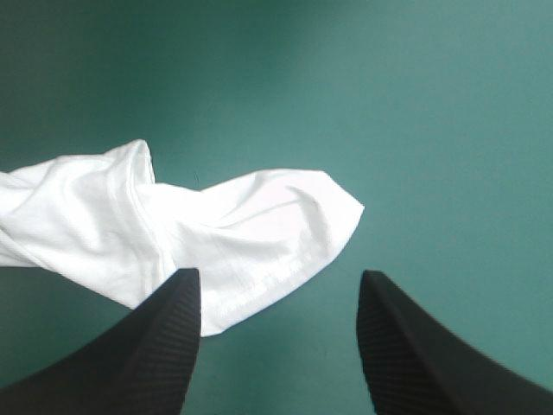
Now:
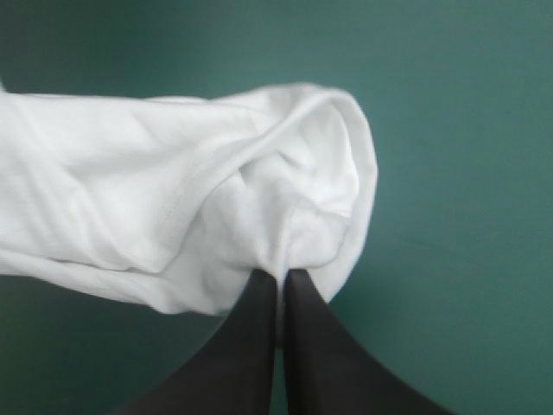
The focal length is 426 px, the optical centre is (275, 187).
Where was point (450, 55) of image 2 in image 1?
[437, 164]
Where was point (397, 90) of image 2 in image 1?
[406, 178]
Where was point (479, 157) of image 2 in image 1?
[450, 223]
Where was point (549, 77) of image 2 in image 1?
[490, 184]
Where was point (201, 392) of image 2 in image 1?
on the gripper
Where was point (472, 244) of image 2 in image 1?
[442, 272]
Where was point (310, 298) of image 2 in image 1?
on the gripper
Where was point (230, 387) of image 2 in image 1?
on the gripper
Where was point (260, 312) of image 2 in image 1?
on the gripper
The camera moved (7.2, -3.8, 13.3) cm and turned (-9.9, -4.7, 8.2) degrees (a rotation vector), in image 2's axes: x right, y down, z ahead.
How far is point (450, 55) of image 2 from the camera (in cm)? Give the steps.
Match in image 1: (437, 164)
Lens distortion: small
Corrected for the turn = (437, 164) rotated by (9.9, 4.7, -8.2) degrees = (473, 59)
Parallax in x = 473 − 450 = 23 px
Pixels from centre = 473 − 275 = 198 px
Depth = (focal length × move right − pixels from centre × move ahead) ÷ parallax = (426 × 7.2 − 198 × 13.3) ÷ 23 = (3067.2 − 2633.4) ÷ 23 = 433.8 ÷ 23 = 18.9 cm
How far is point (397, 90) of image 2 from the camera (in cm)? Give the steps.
Match in image 1: (406, 178)
Lens distortion: small
Corrected for the turn = (406, 178) rotated by (9.9, 4.7, -8.2) degrees = (441, 80)
Parallax in x = 441 − 397 = 44 px
Pixels from centre = 441 − 275 = 166 px
Depth = (focal length × move right − pixels from centre × move ahead) ÷ parallax = (426 × 7.2 − 166 × 13.3) ÷ 44 = (3067.2 − 2207.8) ÷ 44 = 859.4 ÷ 44 = 19.5 cm
